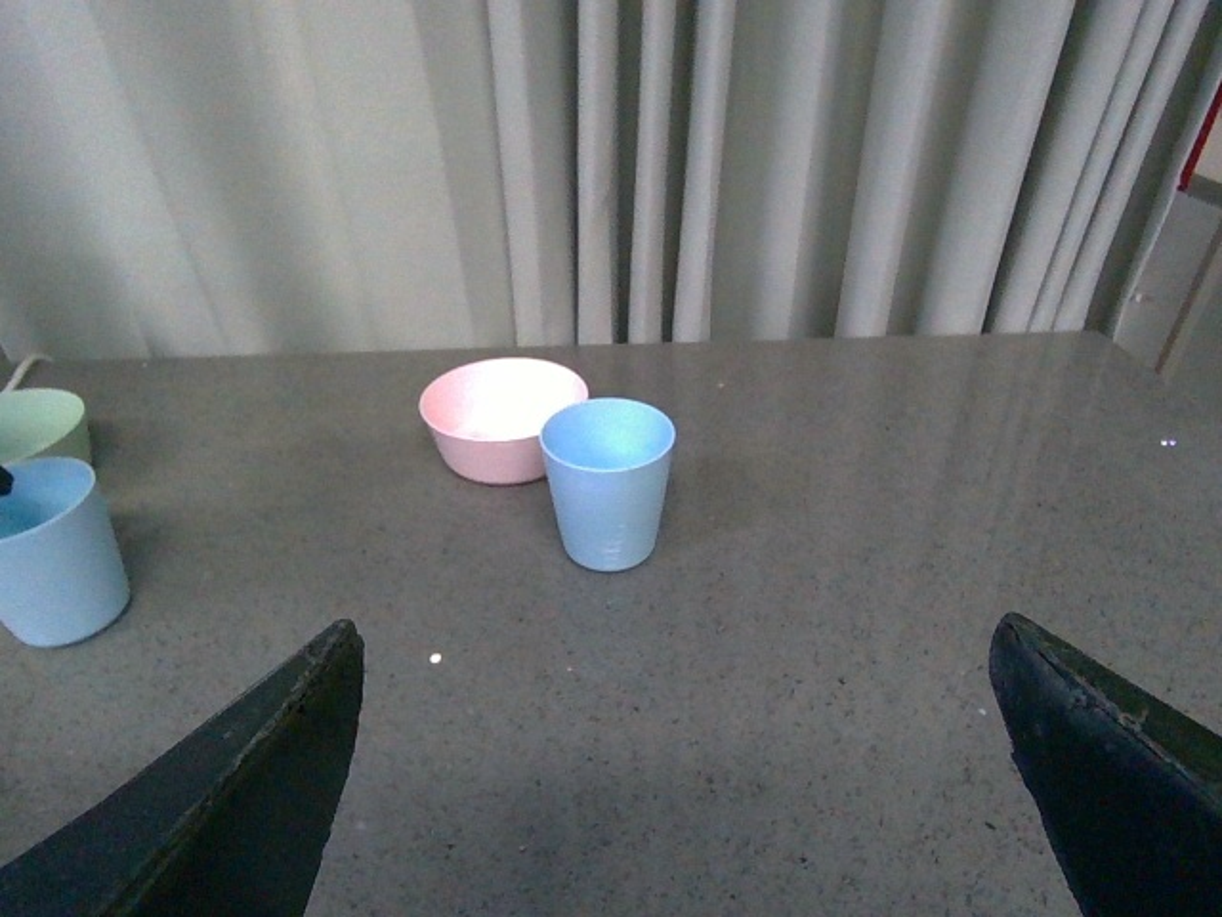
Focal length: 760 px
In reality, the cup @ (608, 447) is 6.4 cm wide.
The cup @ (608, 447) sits 46.8 cm from the camera.
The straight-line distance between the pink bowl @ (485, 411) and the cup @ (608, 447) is 15.1 cm.
